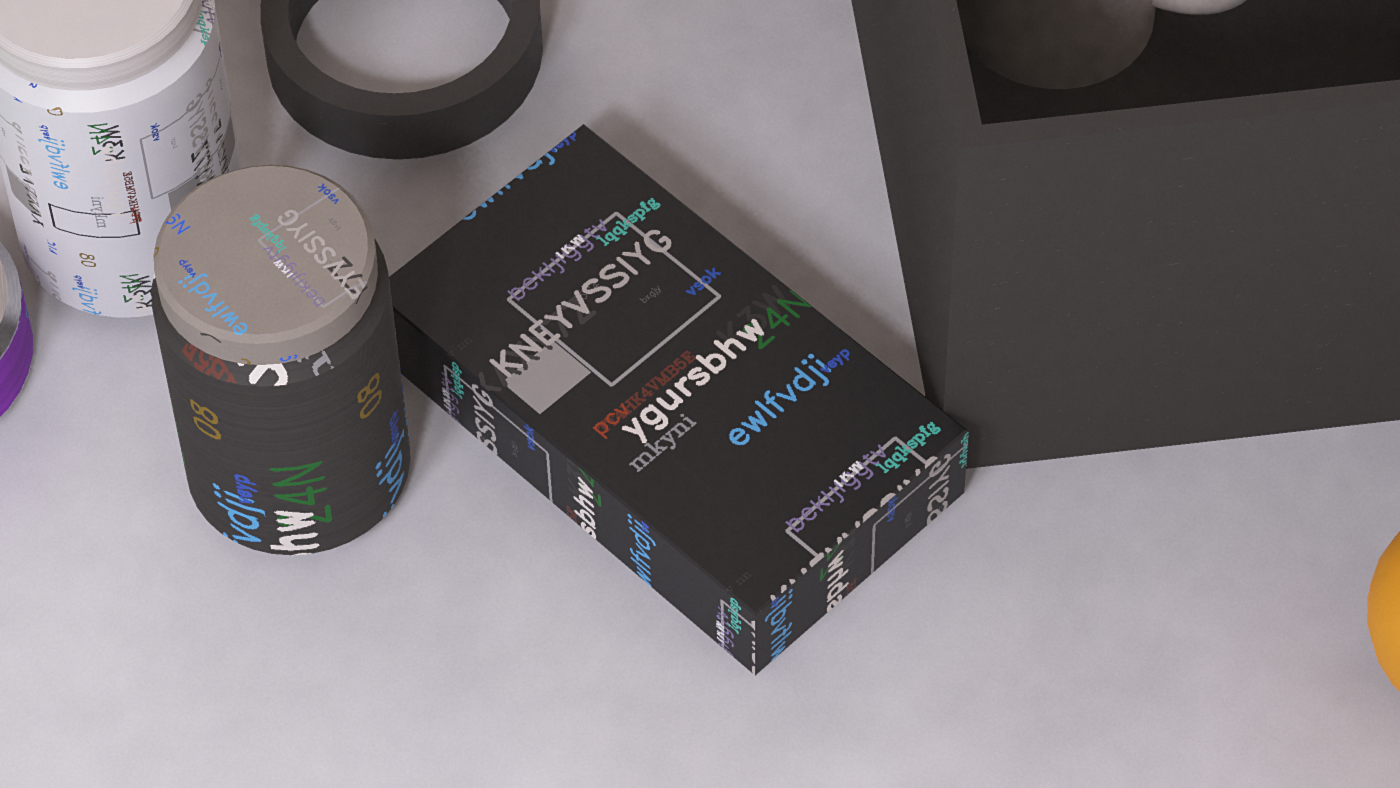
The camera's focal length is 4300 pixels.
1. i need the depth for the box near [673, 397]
The estimated depth of the box near [673, 397] from the camera is 1.35 m.
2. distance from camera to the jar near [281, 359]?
In camera coordinates, the jar near [281, 359] has a depth of 1.27 m.
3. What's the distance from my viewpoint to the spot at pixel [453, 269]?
From the viewpoint of this photo, the spot at pixel [453, 269] is 1.38 m away.
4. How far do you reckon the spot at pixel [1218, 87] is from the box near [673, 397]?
In the real scene, the spot at pixel [1218, 87] and the box near [673, 397] are separated by 0.24 m, point to point.
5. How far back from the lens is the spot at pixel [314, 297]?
Looking through the camera, the spot at pixel [314, 297] is about 1.27 m away.
